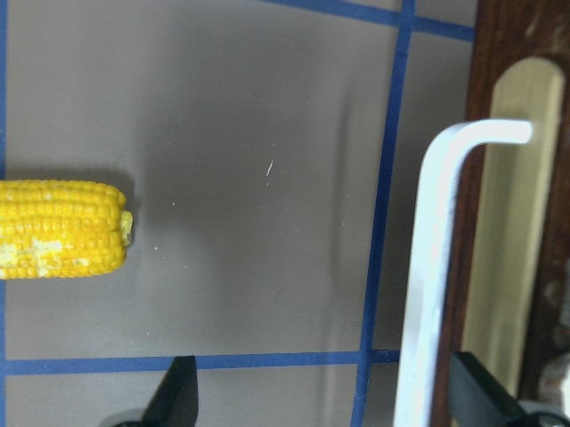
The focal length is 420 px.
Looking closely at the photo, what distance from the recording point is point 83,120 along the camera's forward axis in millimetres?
240

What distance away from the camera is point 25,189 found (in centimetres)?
22.6

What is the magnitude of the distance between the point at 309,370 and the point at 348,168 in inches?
6.16

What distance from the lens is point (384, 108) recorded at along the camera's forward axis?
29.3 centimetres

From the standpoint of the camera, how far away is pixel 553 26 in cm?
15.2

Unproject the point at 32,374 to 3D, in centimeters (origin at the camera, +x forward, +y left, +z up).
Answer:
(26.6, 16.7, -10.4)

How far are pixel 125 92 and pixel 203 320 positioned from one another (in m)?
0.157

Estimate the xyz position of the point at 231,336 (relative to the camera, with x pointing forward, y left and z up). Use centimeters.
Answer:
(29.9, 4.4, -8.9)

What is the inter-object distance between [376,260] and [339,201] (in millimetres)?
56

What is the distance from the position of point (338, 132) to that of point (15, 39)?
19.7 cm

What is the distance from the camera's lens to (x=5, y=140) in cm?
23.3

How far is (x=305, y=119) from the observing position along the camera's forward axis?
0.280m

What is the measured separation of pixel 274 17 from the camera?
261 mm

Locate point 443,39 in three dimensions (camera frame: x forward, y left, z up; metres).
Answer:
(0.292, -0.106, 0.122)

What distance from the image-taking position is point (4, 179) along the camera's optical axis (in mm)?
240

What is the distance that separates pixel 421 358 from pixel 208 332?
17.0 cm

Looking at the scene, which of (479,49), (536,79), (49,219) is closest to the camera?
(536,79)

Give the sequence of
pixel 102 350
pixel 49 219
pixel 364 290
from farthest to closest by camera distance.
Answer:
pixel 364 290 > pixel 102 350 > pixel 49 219

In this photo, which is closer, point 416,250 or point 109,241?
point 416,250

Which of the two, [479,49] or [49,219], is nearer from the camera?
[479,49]

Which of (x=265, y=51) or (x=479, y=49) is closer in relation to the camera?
(x=479, y=49)

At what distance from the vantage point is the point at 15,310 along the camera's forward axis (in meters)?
0.252

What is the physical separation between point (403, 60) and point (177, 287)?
21.9cm
